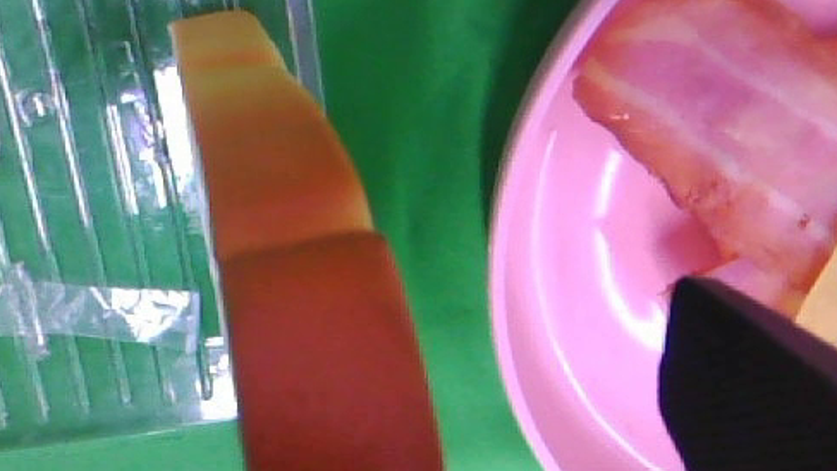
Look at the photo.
Which side of the frame should the arm head for if it wants to touch the bacon at (x=751, y=116): right or left?
(A) left
(B) right
Answer: B
Is the plate at (x=592, y=239) closer to the right or left edge of the photo?
(A) left
(B) right
Answer: B
